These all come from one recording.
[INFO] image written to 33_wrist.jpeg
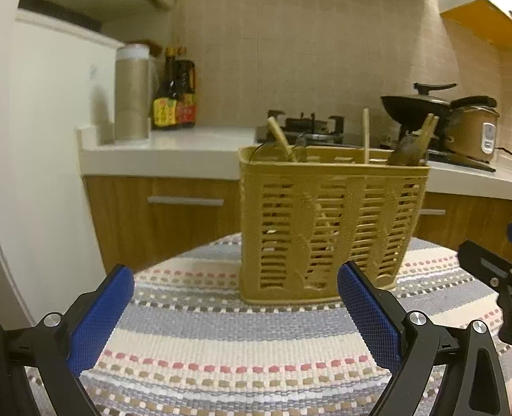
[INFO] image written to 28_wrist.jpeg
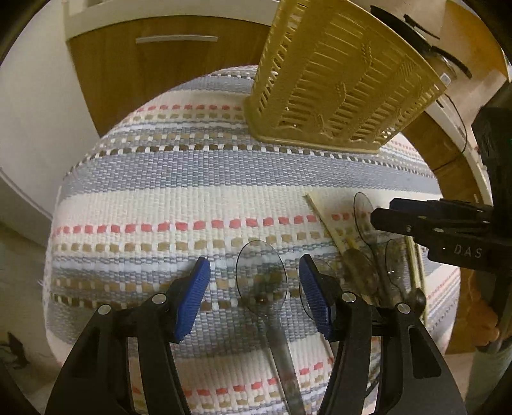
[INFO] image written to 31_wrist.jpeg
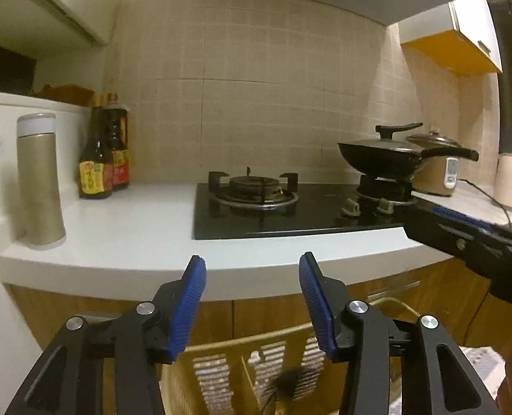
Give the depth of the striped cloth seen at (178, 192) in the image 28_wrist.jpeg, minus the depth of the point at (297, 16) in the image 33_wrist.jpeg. -0.64 meters
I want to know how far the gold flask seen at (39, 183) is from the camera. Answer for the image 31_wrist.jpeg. 0.26 meters
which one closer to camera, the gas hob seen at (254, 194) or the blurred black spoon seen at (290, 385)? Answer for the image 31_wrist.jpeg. the blurred black spoon
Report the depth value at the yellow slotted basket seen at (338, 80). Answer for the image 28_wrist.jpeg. 0.11 meters
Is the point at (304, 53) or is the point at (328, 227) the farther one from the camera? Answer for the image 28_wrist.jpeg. the point at (328, 227)
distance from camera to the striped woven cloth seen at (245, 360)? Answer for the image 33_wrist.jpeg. 0.18 meters
